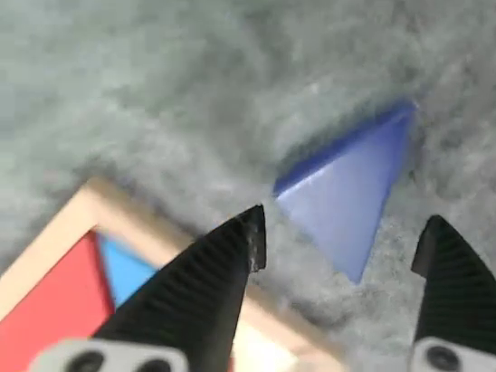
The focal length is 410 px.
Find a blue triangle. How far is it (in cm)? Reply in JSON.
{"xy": [335, 193], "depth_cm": 12.6}
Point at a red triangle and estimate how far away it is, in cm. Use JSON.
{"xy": [69, 304], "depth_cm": 14.6}
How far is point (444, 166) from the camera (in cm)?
12.6
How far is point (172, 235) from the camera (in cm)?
13.7
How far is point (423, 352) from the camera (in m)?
0.07
